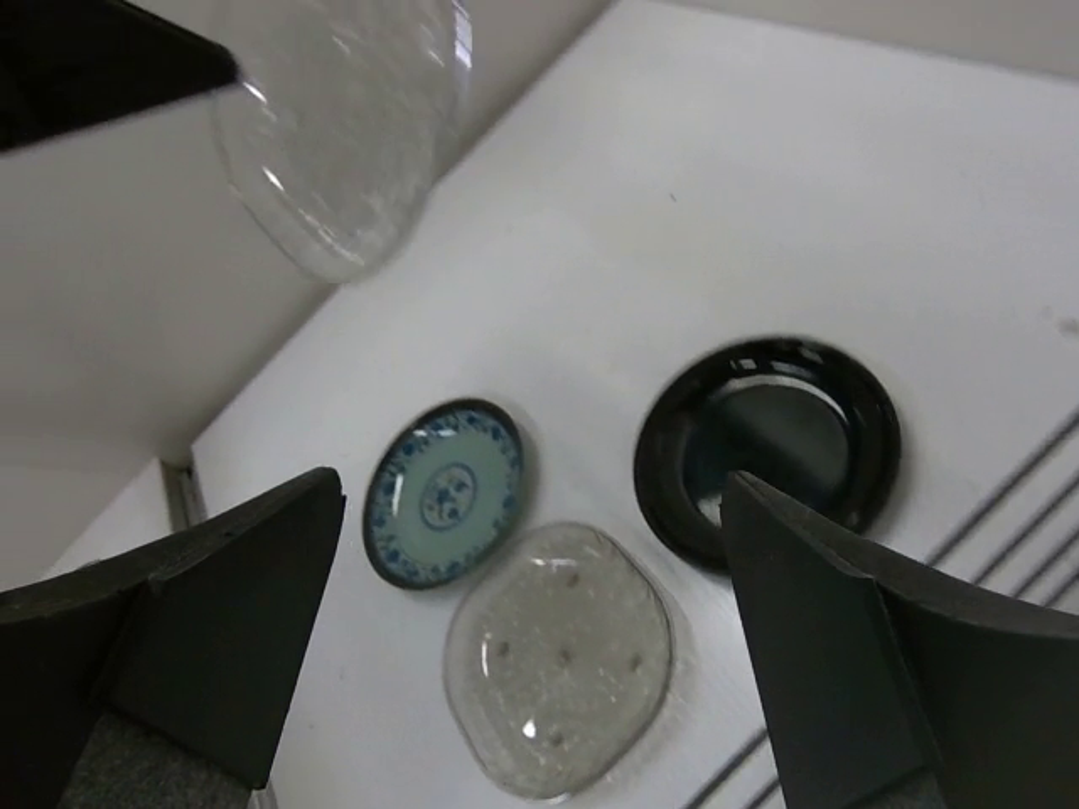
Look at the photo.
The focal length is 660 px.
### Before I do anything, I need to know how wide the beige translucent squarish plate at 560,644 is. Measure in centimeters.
I'd put it at 14.6 cm.

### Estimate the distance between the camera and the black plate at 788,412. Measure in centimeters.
Maybe 38.8 cm.

